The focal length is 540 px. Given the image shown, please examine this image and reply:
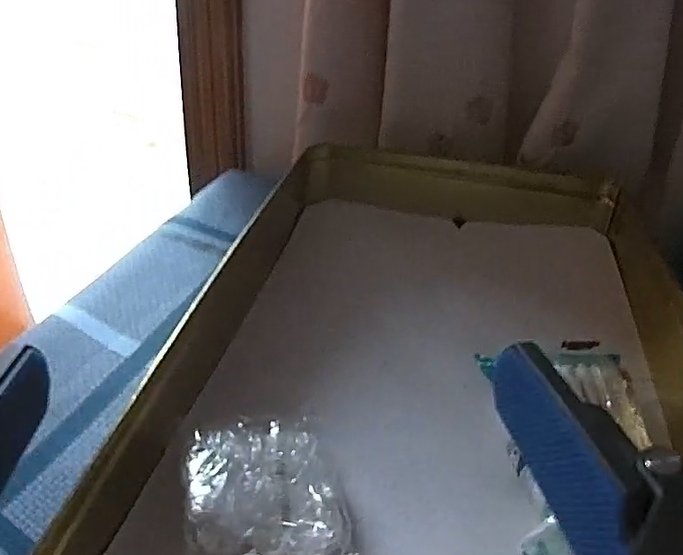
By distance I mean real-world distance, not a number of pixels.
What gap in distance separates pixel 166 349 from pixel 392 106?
21.6 centimetres

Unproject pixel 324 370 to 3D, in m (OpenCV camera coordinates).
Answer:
(-0.007, 0.038, 0.220)

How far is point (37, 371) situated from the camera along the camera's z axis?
96mm

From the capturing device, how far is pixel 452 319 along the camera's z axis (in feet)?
0.813

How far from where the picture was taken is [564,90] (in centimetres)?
26.8

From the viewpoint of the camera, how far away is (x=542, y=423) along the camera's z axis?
0.309 ft

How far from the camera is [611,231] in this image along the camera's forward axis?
0.288 m

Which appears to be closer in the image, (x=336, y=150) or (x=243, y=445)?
(x=243, y=445)

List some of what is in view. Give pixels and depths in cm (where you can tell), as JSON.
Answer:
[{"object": "crinkled clear plastic bag", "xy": [264, 509]}, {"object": "gold metal tray", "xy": [374, 165], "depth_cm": 31.5}]

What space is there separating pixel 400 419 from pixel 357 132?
0.648 feet

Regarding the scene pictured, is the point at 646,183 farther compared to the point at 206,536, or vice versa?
the point at 646,183

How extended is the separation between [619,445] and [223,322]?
0.164 meters

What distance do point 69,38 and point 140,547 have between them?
28.98 inches

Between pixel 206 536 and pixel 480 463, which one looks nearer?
pixel 206 536

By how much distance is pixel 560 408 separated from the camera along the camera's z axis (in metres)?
0.089

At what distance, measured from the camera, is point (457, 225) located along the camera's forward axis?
0.321 meters

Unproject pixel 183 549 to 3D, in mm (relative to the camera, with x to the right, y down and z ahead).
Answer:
(-43, 83, 142)

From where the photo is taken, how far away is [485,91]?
0.298 m
